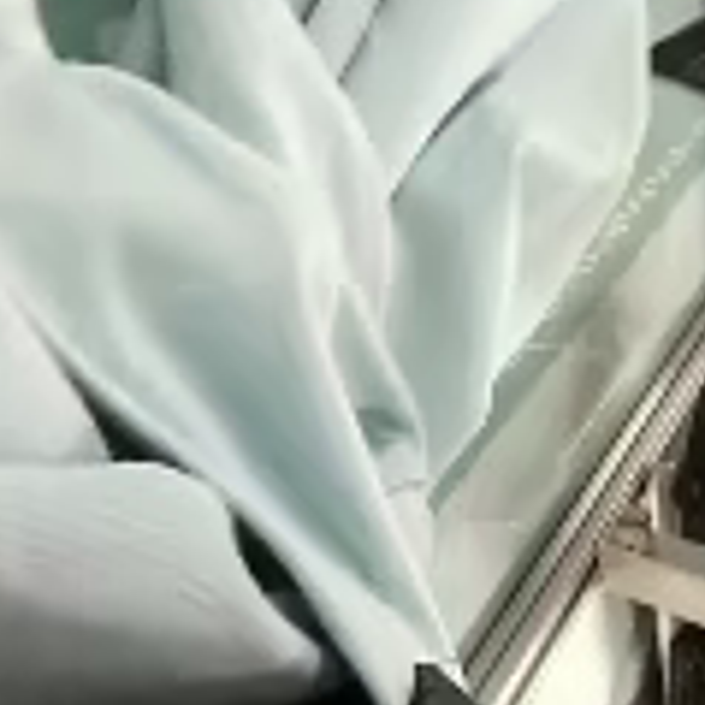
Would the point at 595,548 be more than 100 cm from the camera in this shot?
Nope.

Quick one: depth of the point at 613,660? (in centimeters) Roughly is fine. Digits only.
55

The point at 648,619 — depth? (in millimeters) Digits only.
582

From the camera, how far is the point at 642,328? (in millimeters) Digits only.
567

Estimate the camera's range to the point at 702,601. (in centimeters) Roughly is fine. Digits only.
49

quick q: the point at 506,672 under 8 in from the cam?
Nope.

